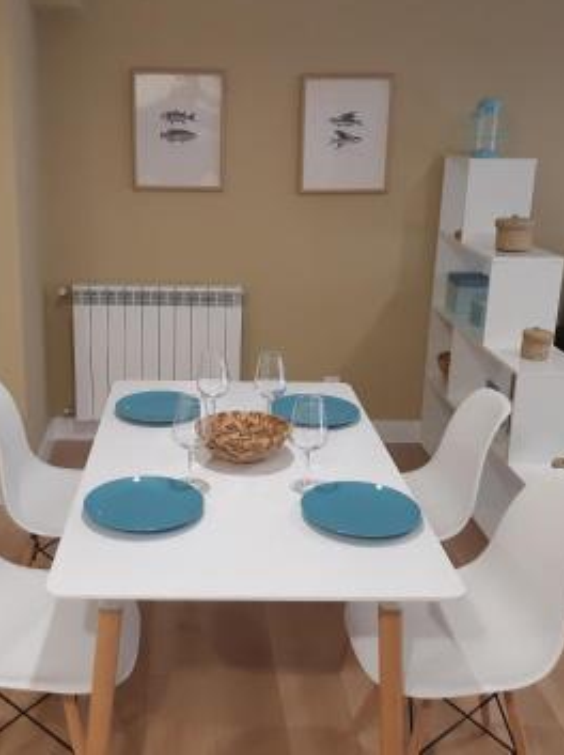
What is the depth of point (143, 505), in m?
1.912
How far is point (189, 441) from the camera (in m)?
2.149
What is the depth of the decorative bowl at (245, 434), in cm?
220.9
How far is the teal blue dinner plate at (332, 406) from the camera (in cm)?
256.1
